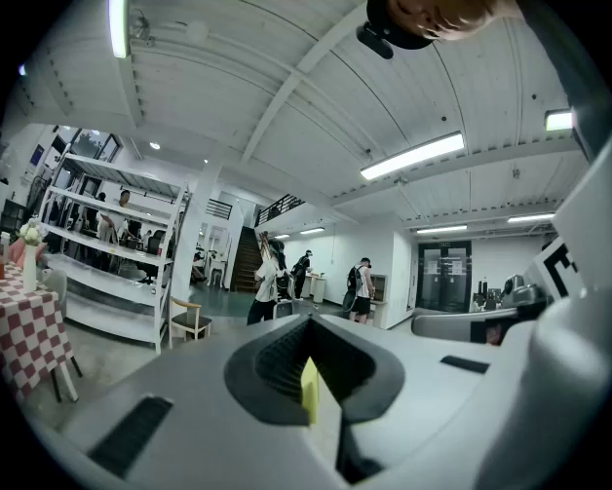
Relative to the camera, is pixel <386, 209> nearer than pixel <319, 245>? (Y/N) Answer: Y
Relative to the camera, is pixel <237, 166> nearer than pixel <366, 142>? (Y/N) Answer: N
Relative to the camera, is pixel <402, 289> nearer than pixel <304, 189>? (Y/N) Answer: N
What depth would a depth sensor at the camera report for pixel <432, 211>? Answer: 2.67 m
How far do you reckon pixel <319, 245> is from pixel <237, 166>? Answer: 3.42 m
